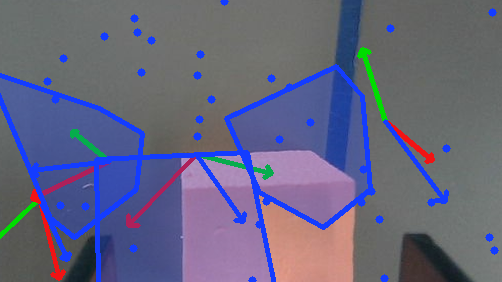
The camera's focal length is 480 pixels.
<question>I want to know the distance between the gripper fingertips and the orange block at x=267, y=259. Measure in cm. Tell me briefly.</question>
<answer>Something like 0.5cm.</answer>
